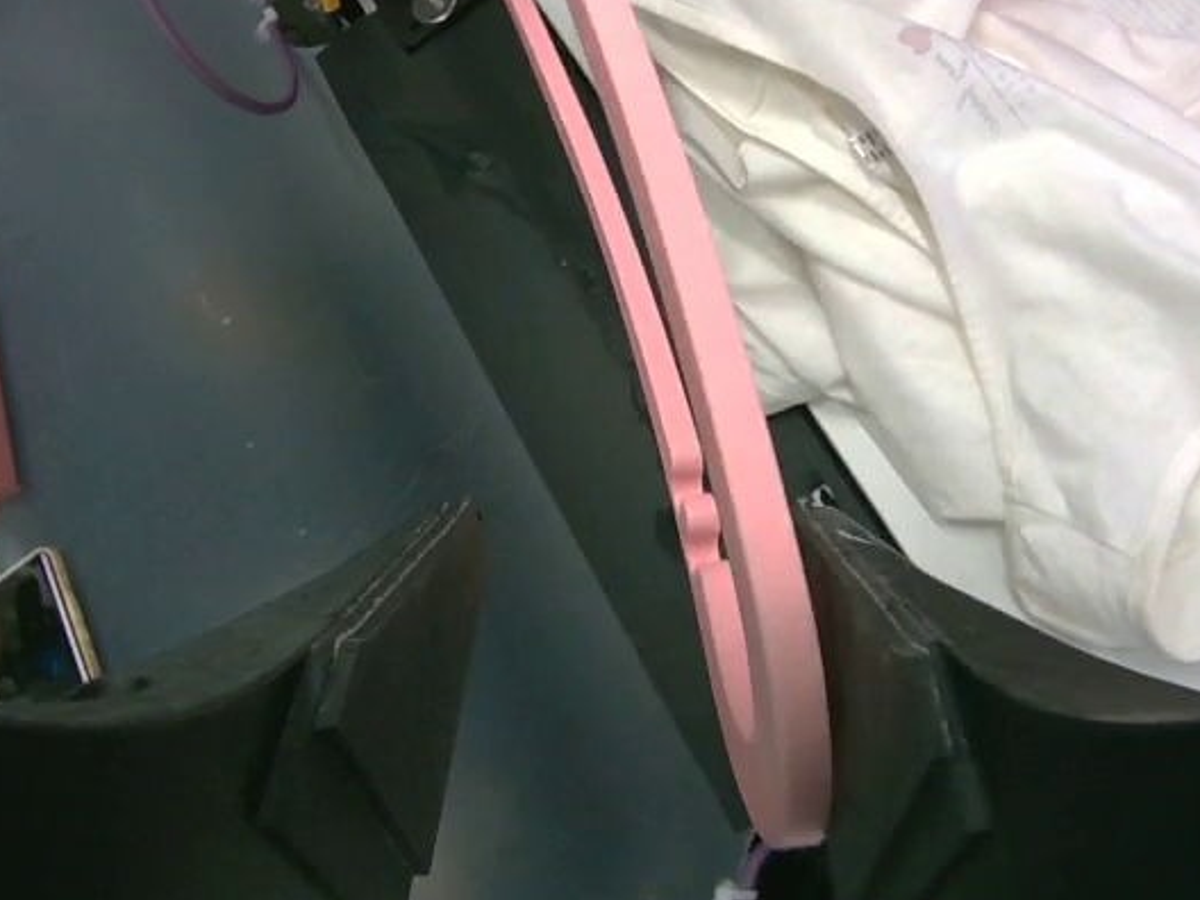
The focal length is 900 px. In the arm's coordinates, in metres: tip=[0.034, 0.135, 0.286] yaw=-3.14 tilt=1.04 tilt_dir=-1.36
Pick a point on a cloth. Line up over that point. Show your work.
Cloth: at (1055, 239)
Going straight down, the gripper lands at: (833, 511)
Error right in the image ≈ 0.097 m
Error up in the image ≈ 0.107 m
Image right, in the arm's axes = (cos(yaw), sin(yaw)) = (cos(-3.14), sin(-3.14)) = (-1.000, -0.002)
Image up, in the arm's axes = (-sin(yaw), cos(yaw)) = (0.002, -1.000)
Move = error right * image right + error up * image up = 0.097 * (-1.000, -0.002) + 0.107 * (0.002, -1.000) = (-0.097, -0.107) m
Target = tip + move = (0.034, 0.135) + (-0.097, -0.107) = (-0.063, 0.028) m
Distance to move = sqrt((-0.097)^2 + (-0.107)^2) = 0.144 m
Already lined up (within 0.02 m)? 0.144 >= 0.02, so no
